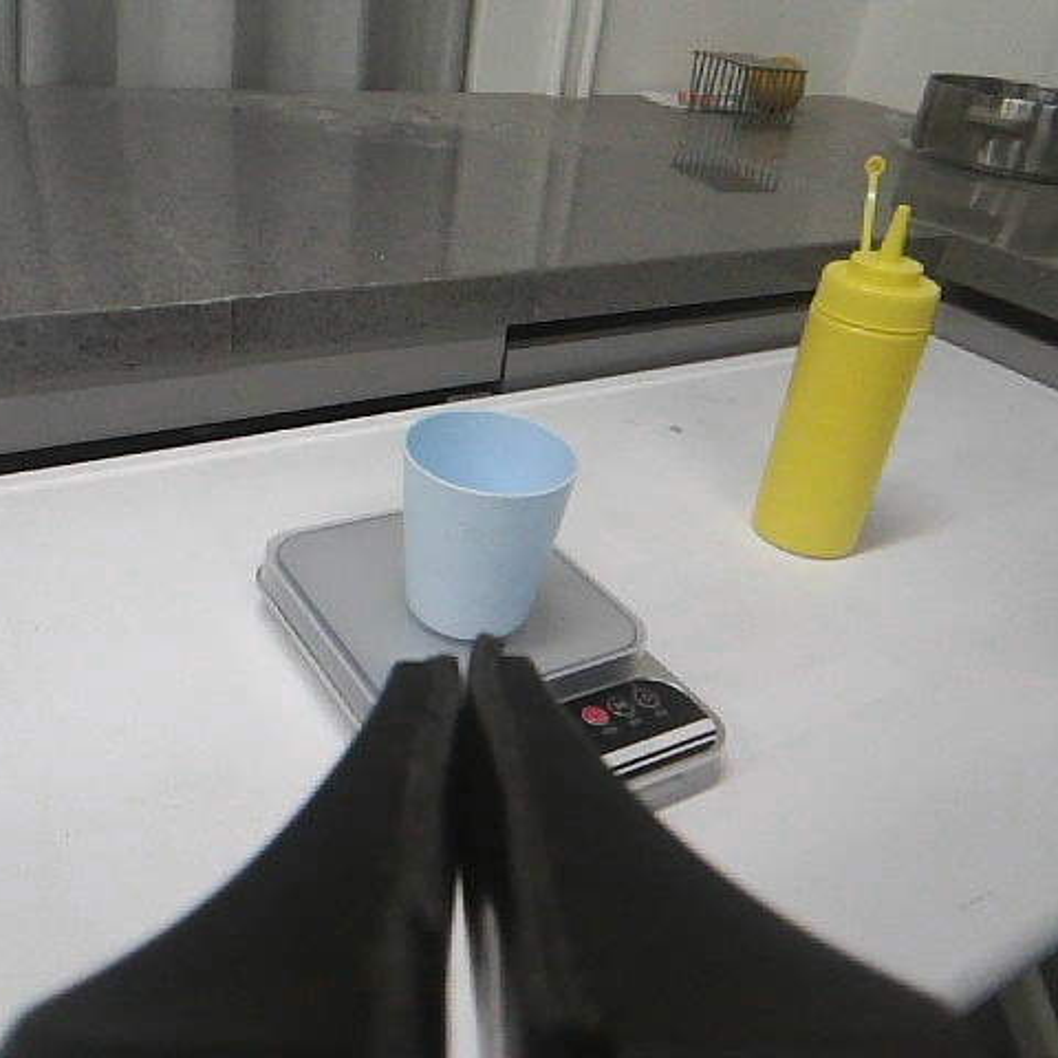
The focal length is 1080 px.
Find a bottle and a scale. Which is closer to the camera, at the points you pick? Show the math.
Bottle: pixel (845, 397), depth ≈ 58.6 cm
Scale: pixel (338, 591), depth ≈ 49.4 cm
Compare the depths: 49.4 < 58.6
Closer: scale
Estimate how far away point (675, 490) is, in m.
0.697
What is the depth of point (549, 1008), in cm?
6.1
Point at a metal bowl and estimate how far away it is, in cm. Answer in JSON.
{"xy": [1032, 124], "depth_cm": 124.4}
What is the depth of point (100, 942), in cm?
36.4
